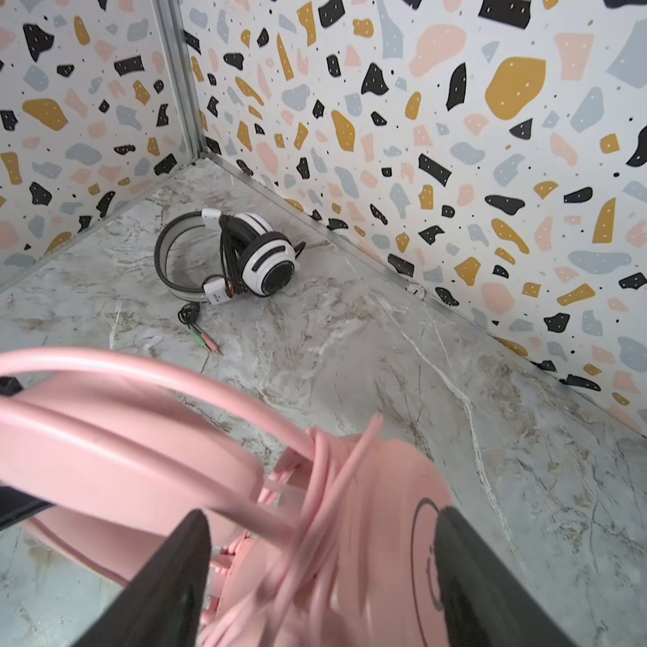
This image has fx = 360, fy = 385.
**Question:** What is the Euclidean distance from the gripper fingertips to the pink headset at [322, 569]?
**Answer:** 0.4 in

